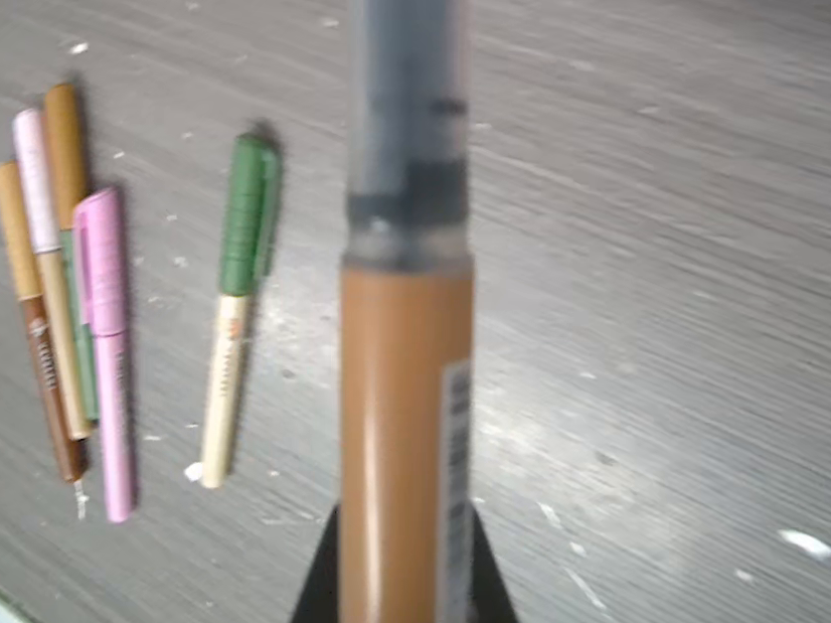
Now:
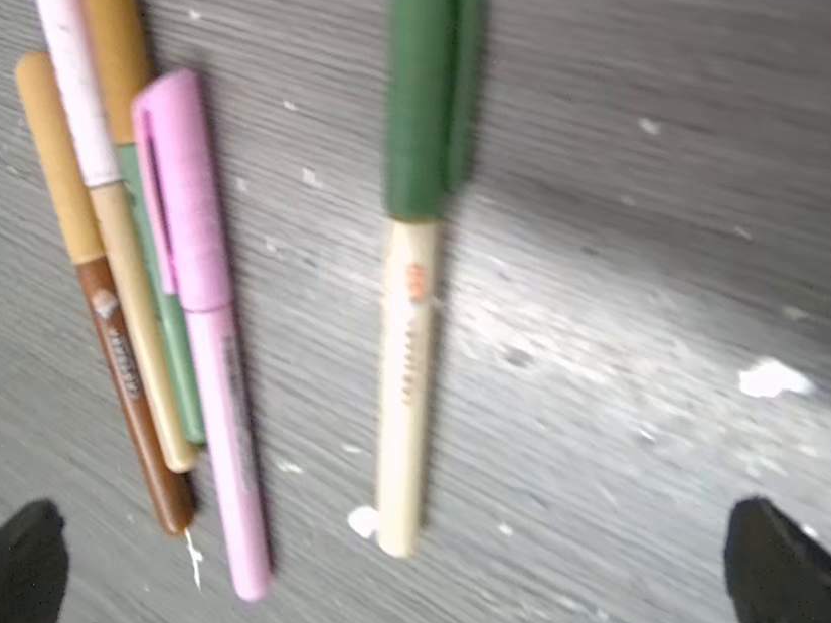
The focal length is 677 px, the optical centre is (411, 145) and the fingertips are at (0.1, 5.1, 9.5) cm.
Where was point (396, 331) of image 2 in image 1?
[219, 355]
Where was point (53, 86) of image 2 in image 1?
[19, 185]
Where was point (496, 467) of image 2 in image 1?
[272, 436]
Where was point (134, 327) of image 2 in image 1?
[57, 344]
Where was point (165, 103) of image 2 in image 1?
[95, 209]
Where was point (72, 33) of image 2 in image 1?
[37, 156]
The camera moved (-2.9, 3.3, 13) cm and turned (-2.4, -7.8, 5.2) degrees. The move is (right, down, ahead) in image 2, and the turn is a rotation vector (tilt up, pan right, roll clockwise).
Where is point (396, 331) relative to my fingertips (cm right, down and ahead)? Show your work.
In image 1: (219, 355)
Lens distortion: small
Without the rotation = (219, 355) rotated by (2.4, 7.8, -5.2) degrees = (335, 331)
Parallax in x = 335 - 396 = -61 px
Pixels from centre = 335 - 411 = -76 px
Depth = (focal length × move right - pixels from centre × move ahead) / parallax = (677 × (-2.9) - (-76) × 13) / (-61) = (-1963.3 - (-988)) / (-61) = -975.3 / (-61) = 16.0 cm
Right of the camera ≈ -0.4 cm
Down from the camera ≈ 4.1 cm
Offset = (right, down, depth) - fingertips = (-0.4, 4.1, 16.0) - (0.1, 5.1, 9.5) = (-0.5, -1.0, 6.5) cm
Is that point where the fingertips would close? no
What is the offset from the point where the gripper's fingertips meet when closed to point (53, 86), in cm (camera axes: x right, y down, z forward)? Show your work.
In image 1: (19, 185)
Lens distortion: small, but non-square pixels can throw off triangulation
Depth ≈ 19.3 cm
Right of the camera = (x - centre x) × depth / focal length = (53 - 411) × 19.3 / 677 = -10.2 cm
Down from the camera = (y - centre y) × depth / focal length = (86 - 145) × 19.3 / 677 = -1.7 cm
Offset = (right, down, depth) - fingertips = (-10.2, -1.7, 19.3) - (0.1, 5.1, 9.5) = (-10.3, -6.8, 9.8) cm
Is that point where the fingertips would close? no
